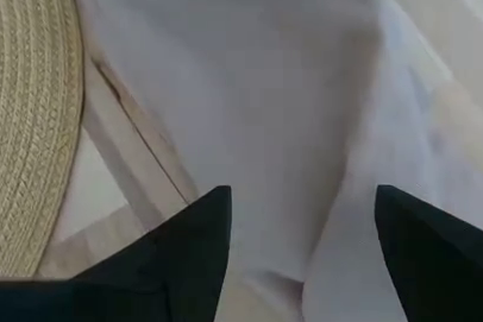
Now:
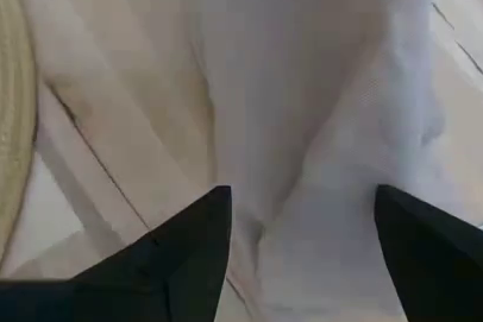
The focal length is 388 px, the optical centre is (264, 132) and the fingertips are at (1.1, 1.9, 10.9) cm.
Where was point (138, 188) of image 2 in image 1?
[178, 166]
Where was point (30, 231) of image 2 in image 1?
[77, 204]
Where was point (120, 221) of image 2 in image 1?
[162, 198]
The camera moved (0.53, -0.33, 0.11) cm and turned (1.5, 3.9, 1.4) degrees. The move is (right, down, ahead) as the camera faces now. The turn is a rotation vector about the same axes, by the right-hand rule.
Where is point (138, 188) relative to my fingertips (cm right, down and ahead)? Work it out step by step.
Match in image 1: (178, 166)
Lens distortion: small
Without the rotation = (178, 166) rotated by (-1.5, -3.9, -1.4) degrees = (151, 179)
Parallax in x = 151 − 138 = 13 px
Pixels from centre = 151 − 264 = -113 px
Depth = (focal length × move right − pixels from centre × move ahead) ÷ parallax = (388 × 0.53 − (-113) × 0.11) ÷ 13 = (205.64 − (-12.43)) ÷ 13 = 218.07 ÷ 13 = 16.8 cm
Right of the camera = (x − centre x) × depth ÷ focal length = (138 − 264) × 16.8 ÷ 388 = -5.5 cm
Down from the camera = (y − centre y) × depth ÷ focal length = (188 − 132) × 16.8 ÷ 388 = 2.4 cm
From the fingertips = (right, down, depth) − fingertips = (-5.5, 2.4, 16.8) − (1.1, 1.9, 10.9) = (-6.6, 0.5, 5.9) cm
If I closed now, would that point be between the fingertips? no
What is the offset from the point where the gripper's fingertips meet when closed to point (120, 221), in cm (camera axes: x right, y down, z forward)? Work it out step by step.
Match in image 1: (162, 198)
Lens distortion: small
Without the rotation = (162, 198) rotated by (-1.5, -3.9, -1.4) degrees = (134, 213)
Parallax in x = 134 − 120 = 14 px
Pixels from centre = 134 − 264 = -130 px
Depth = (focal length × move right − pixels from centre × move ahead) ÷ parallax = (388 × 0.53 − (-130) × 0.11) ÷ 14 = (205.64 − (-14.3)) ÷ 14 = 219.94 ÷ 14 = 15.7 cm
Right of the camera = (x − centre x) × depth ÷ focal length = (120 − 264) × 15.7 ÷ 388 = -5.8 cm
Down from the camera = (y − centre y) × depth ÷ focal length = (221 − 132) × 15.7 ÷ 388 = 3.6 cm
From the fingertips = (right, down, depth) − fingertips = (-5.8, 3.6, 15.7) − (1.1, 1.9, 10.9) = (-6.9, 1.7, 4.8) cm
If I closed now, would that point be between the fingertips? no
